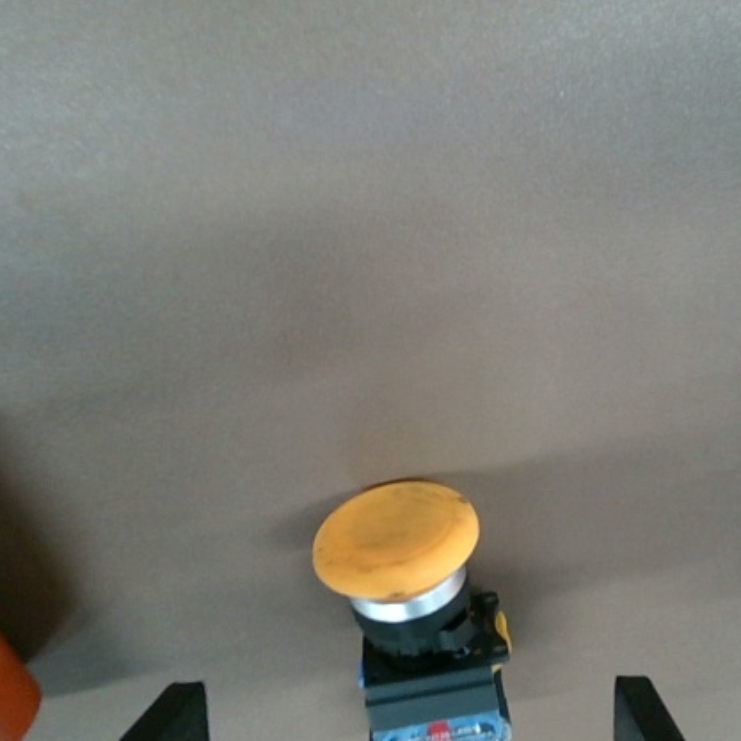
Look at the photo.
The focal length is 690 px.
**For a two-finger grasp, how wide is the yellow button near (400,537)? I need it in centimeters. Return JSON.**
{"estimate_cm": 3.8}

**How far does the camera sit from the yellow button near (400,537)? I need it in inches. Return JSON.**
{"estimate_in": 6.2}

